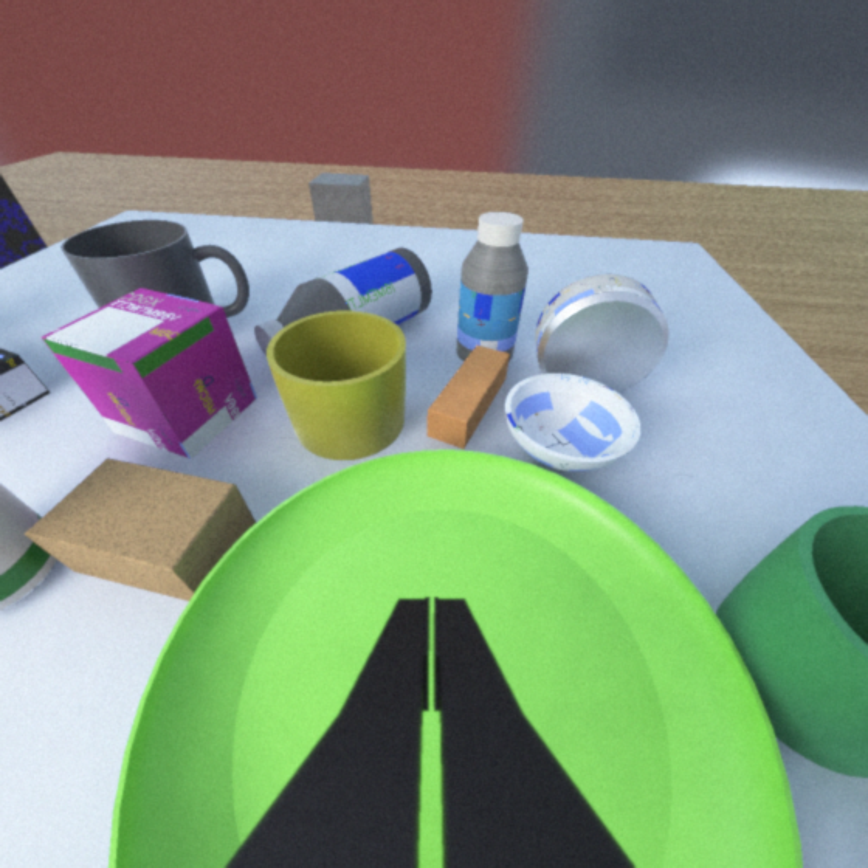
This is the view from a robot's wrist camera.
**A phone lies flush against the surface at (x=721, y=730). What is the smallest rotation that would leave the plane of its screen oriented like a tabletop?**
approximately 32°

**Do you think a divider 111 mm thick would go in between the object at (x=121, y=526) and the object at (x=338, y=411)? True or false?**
false

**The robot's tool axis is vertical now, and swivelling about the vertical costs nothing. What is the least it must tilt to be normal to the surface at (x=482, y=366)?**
approximately 0°

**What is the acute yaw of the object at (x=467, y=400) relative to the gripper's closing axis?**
approximately 64°

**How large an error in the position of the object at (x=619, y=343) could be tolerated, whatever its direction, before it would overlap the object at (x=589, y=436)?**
approximately 14 mm

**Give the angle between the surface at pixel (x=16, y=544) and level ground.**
approximately 90°

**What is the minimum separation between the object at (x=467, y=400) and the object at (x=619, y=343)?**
approximately 20 mm

